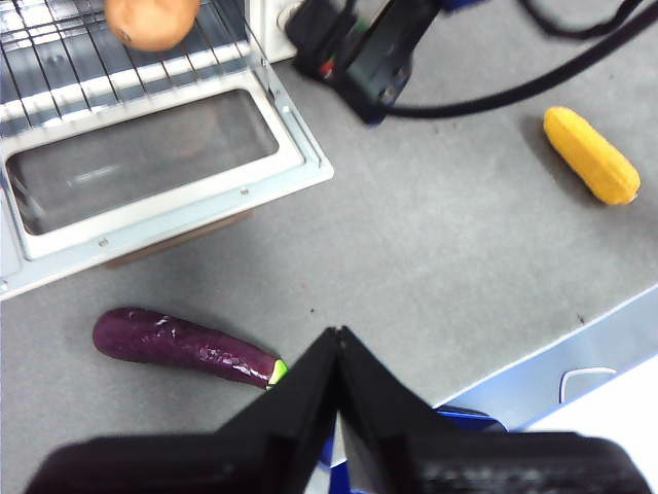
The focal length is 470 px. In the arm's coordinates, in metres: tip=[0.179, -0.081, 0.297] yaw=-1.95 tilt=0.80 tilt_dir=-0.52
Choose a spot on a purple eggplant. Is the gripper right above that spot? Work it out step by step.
Purple eggplant: pixel (186, 345)
Where the gripper would land: (291, 431)
Offset right in the picture ≈ -0.087 m
Offset up in the picture ≈ 0.061 m
Picture right, in the arm's axes = (cos(yaw), sin(yaw)) = (cos(-1.95), sin(-1.95)) = (-0.370, -0.929)
Picture up, in the arm's axes = (-sin(yaw), cos(yaw)) = (0.929, -0.370)
Move = offset right · picture right + offset up · picture up = -0.087 · (-0.370, -0.929) + 0.061 · (0.929, -0.370) = (0.089, 0.058) m
Goal = tip + move = (0.179, -0.081) + (0.089, 0.058) = (0.268, -0.023) m
Distance to move = √(0.089² + 0.058²) = 0.106 m
Lined up (within 0.02 m)? 0.106 ≥ 0.02, so no
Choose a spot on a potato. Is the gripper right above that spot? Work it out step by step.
Potato: pixel (152, 21)
Where the gripper would land: (291, 431)
Offset right in the picture ≈ -0.131 m
Offset up in the picture ≈ 0.310 m
Picture right, in the arm's axes = (cos(yaw), sin(yaw)) = (cos(-1.95), sin(-1.95)) = (-0.370, -0.929)
Picture up, in the arm's axes = (-sin(yaw), cos(yaw)) = (0.929, -0.370)
Move = offset right · picture right + offset up · picture up = -0.131 · (-0.370, -0.929) + 0.310 · (0.929, -0.370) = (0.336, 0.007) m
Goal = tip + move = (0.179, -0.081) + (0.336, 0.007) = (0.515, -0.074) m
Distance to move = √(0.336² + 0.007²) = 0.336 m
Lined up (within 0.02 m)? 0.336 ≥ 0.02, so no
